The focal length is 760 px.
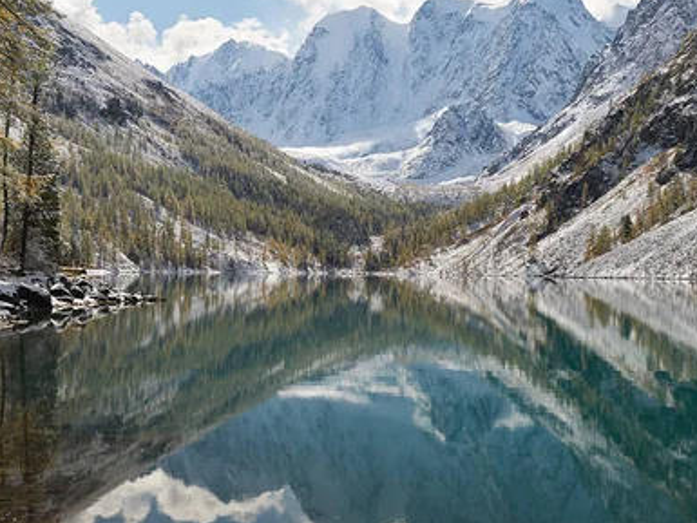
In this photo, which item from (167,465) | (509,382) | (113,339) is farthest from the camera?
(113,339)

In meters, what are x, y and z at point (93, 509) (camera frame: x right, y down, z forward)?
(-4.89, 4.76, 14.32)

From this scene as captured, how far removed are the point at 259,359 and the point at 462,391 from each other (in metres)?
12.5

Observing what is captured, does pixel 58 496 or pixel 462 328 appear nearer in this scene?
pixel 58 496

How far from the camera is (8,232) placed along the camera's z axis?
6296 cm

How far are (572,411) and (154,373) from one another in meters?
17.2

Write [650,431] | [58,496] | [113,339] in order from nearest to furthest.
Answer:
[58,496] < [650,431] < [113,339]

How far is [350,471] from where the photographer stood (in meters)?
19.9

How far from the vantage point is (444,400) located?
98.9 feet

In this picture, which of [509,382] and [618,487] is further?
[509,382]

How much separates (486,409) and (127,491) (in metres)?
16.5

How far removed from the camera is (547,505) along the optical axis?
57.1 ft

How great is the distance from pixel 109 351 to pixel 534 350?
2487 centimetres

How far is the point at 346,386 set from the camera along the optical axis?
33.9 metres

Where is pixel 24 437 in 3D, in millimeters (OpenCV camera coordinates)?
(-8220, 4460, 18800)

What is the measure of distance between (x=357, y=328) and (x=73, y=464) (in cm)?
4468

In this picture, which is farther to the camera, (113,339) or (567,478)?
(113,339)

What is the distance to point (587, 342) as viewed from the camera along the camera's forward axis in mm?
49231

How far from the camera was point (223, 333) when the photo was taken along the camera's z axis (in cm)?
5219

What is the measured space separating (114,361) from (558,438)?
19.6 metres

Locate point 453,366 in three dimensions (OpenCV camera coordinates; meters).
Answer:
(5.42, 5.47, 40.20)

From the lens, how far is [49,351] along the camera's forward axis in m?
33.6

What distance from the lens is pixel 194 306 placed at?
77.2 metres
